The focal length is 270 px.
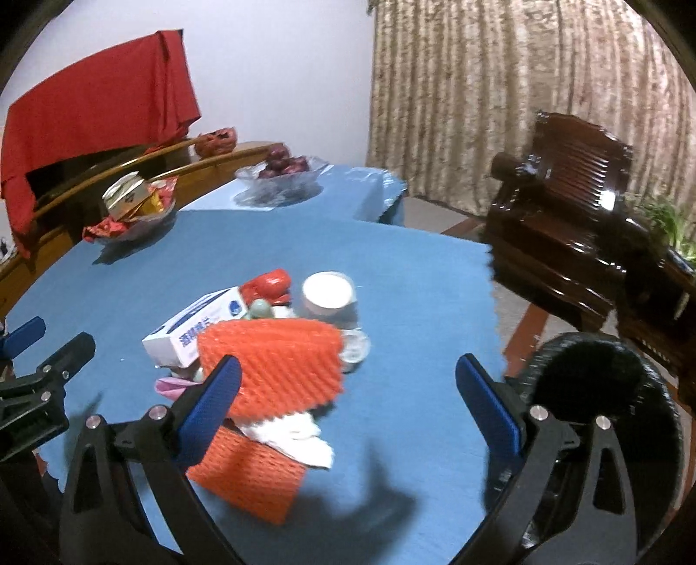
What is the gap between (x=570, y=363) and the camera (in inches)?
9.69

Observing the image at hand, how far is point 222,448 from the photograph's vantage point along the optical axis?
6.84 inches

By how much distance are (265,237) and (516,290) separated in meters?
1.222

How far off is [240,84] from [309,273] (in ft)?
5.729

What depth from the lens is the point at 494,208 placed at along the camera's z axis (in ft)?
3.612

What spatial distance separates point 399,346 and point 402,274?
0.470 ft

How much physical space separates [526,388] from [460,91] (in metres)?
2.206

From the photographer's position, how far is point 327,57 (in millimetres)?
1591

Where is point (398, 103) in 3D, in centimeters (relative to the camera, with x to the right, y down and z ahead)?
(44.1, -162.5, 196.0)

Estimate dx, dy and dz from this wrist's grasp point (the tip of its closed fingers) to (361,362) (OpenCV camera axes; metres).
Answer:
(0.012, 0.048, 0.151)

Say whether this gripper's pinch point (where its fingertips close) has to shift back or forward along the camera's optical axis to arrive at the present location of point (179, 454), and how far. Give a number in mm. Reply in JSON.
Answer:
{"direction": "back", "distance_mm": 76}

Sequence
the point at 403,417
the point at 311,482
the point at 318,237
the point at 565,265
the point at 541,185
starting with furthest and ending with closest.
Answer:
1. the point at 541,185
2. the point at 565,265
3. the point at 318,237
4. the point at 403,417
5. the point at 311,482

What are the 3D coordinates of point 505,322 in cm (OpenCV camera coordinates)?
(67.4, 16.5, 100.4)

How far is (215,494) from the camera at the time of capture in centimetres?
14.8

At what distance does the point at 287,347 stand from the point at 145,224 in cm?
56.6

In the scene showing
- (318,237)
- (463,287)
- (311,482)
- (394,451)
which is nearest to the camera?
(311,482)

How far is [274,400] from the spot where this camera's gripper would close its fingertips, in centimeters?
9.0

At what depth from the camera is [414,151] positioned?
209.4 centimetres

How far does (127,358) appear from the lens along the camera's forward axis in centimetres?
25.8

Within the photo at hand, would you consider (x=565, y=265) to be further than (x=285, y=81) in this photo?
No

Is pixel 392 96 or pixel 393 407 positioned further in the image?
pixel 392 96

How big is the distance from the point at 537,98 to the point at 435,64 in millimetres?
876

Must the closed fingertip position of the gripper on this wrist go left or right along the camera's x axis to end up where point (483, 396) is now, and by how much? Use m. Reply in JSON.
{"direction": "right", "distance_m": 0.047}

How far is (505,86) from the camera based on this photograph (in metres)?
1.274

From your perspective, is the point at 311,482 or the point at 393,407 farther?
the point at 393,407

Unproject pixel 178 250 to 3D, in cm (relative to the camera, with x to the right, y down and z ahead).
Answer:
(-36.9, -7.4, 48.6)

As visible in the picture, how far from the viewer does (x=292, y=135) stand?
1.819 m
